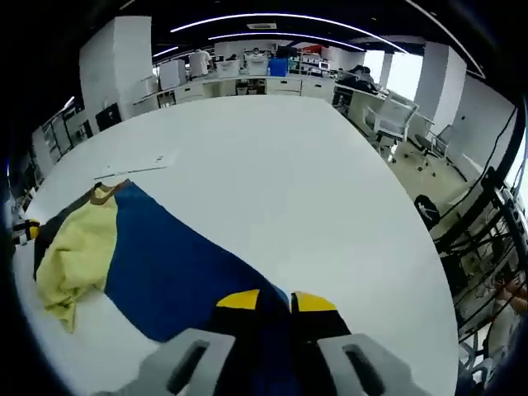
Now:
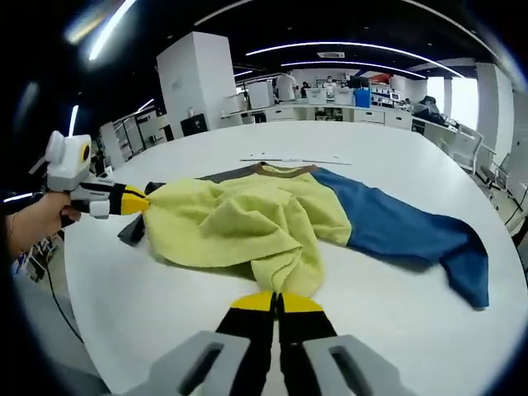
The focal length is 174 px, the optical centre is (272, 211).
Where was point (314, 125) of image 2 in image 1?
[189, 108]
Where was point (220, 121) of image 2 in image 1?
[133, 108]
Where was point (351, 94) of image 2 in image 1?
[266, 64]
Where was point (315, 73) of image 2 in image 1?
[244, 44]
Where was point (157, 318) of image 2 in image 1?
out of view
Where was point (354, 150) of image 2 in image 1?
[194, 140]
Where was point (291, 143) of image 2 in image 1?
[141, 144]
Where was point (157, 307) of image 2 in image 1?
out of view
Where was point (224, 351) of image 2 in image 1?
on the gripper
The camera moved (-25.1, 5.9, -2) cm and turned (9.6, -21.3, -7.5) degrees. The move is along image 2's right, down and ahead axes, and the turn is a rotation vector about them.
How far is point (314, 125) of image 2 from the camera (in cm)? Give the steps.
In image 1: (189, 108)
Lens distortion: too large to triangulate
Depth ≈ 73.9 cm
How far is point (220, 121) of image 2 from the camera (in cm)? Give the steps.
In image 1: (133, 108)
Lens distortion: too large to triangulate
Depth ≈ 249.5 cm
